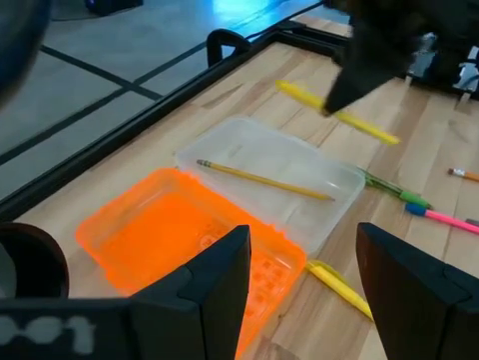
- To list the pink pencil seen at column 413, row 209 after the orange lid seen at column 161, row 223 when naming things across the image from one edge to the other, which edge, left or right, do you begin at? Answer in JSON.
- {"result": "left"}
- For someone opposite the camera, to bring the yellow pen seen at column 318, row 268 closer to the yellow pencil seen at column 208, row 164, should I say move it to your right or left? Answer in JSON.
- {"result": "right"}
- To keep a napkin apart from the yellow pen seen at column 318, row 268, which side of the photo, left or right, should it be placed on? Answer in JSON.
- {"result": "left"}
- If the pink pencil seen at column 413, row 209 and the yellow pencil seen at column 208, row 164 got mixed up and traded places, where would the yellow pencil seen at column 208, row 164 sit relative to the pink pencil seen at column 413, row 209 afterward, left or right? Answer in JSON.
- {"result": "right"}
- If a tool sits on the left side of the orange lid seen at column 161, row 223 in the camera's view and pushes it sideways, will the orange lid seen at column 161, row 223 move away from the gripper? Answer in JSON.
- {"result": "no"}
